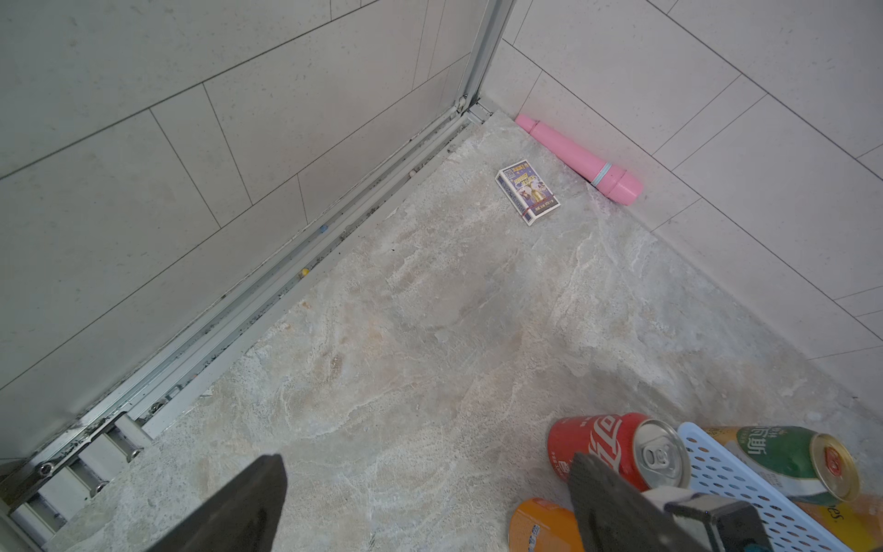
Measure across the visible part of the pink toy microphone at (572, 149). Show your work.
Actual span ≈ 20.0 cm
Edge pixels: (535, 121), (635, 198)
Span in the image = √((635 - 535)² + (198 - 121)²) = 126 px
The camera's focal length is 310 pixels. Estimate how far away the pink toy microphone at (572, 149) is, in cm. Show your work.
Distance = focal length × actual span / span in the image = 310 × 20.0 / 126 = 49.2 cm
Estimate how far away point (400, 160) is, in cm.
46.9
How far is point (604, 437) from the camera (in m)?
0.262
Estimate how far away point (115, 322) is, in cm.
25.1
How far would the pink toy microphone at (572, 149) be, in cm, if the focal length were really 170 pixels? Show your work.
Distance = focal length × actual span / span in the image = 170 × 20.0 / 126 = 27.0 cm
